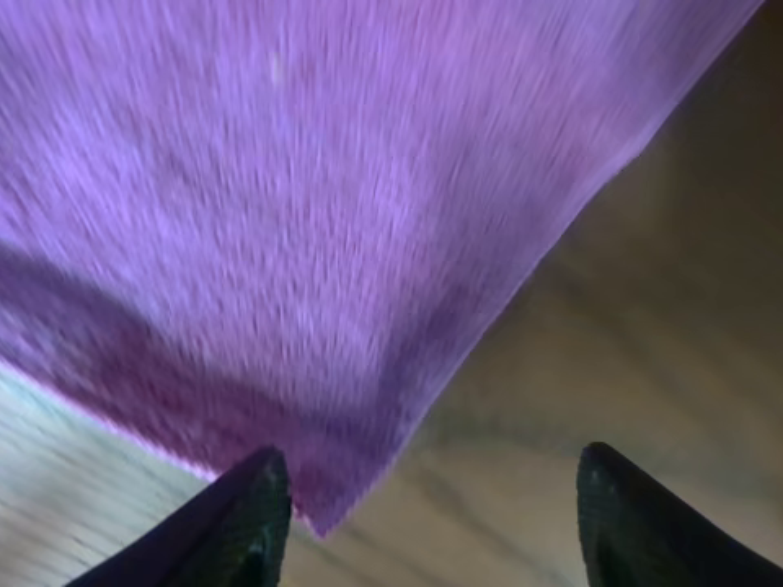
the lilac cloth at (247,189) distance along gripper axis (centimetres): 4.9
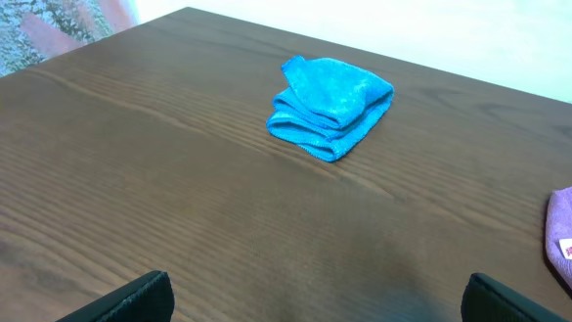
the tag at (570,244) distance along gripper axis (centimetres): 16.2
